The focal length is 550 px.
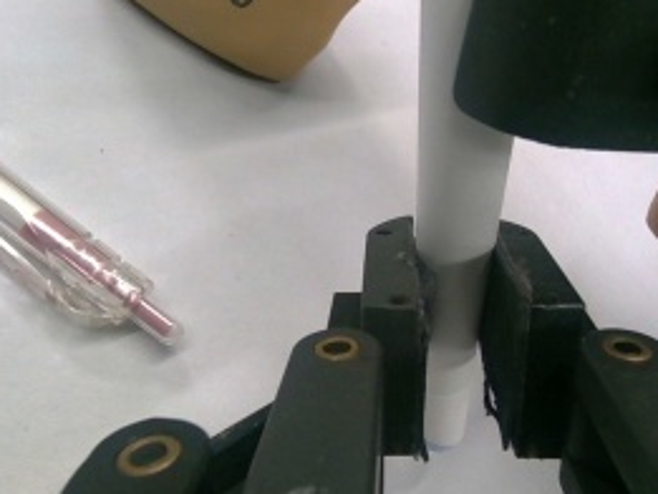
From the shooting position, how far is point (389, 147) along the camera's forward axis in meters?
0.208

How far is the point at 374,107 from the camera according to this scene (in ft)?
0.709

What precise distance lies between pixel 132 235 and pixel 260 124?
6.1 cm

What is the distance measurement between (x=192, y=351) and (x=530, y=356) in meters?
0.083

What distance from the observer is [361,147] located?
0.199 metres

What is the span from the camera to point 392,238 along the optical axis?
0.096 meters

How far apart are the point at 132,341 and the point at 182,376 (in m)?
0.013

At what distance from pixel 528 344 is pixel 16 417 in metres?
0.095

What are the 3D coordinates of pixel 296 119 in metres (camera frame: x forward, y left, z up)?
(0.190, 0.011, 0.043)

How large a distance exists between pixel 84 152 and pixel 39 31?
41 mm

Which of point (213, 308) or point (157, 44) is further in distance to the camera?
point (157, 44)

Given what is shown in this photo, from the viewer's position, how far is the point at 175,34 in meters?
0.183

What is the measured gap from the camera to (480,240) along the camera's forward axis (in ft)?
0.283

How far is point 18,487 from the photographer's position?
4.09 inches

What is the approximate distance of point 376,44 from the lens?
0.792ft

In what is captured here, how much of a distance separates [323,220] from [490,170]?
0.324 feet

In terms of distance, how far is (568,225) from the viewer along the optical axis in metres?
0.242

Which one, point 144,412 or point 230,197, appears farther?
point 230,197

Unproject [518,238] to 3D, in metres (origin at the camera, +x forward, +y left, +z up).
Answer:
(0.093, -0.033, 0.002)

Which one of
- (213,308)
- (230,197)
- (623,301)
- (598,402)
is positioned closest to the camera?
(598,402)

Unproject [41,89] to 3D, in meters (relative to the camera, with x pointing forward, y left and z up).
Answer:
(0.150, 0.073, 0.040)

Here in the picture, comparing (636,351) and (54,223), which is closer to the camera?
(636,351)

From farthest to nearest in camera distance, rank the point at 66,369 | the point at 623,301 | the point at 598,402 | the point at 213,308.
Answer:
the point at 623,301 > the point at 213,308 > the point at 66,369 > the point at 598,402
